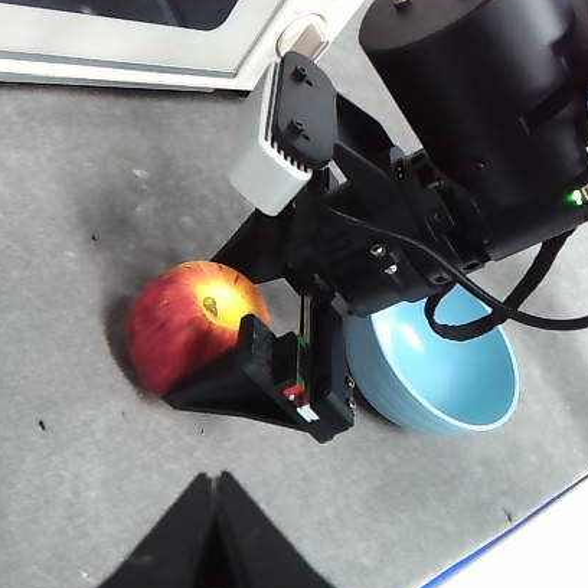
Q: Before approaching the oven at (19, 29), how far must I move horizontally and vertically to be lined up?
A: Translate 10.8 centimetres left and 10.0 centimetres up.
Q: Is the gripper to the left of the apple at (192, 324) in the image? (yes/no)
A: no
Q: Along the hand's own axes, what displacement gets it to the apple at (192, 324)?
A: Move 1.2 centimetres left, 3.7 centimetres down and 19.2 centimetres forward.
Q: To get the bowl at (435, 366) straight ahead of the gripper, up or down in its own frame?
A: For pointing at the bowl at (435, 366), the required vertical shift in the gripper's frame is down.
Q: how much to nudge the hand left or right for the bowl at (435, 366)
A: Close to 15.5 centimetres right.
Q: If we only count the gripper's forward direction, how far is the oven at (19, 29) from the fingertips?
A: 29.1 centimetres forward.
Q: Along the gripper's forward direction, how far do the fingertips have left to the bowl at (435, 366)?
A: 32.2 centimetres from the fingertips.
